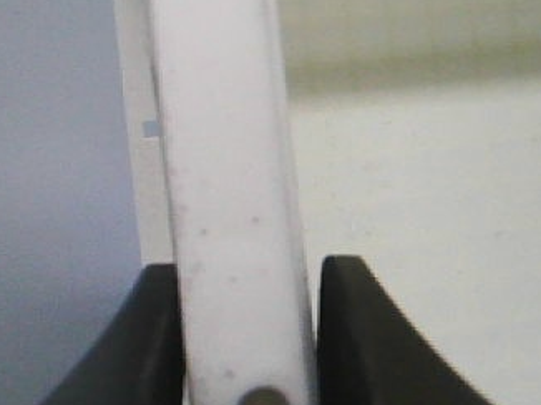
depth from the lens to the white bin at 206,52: 96 mm.
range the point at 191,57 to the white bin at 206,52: 2 mm.
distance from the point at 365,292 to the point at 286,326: 14 mm.
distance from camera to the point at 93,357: 93 mm.
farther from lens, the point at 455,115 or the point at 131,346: The point at 455,115.
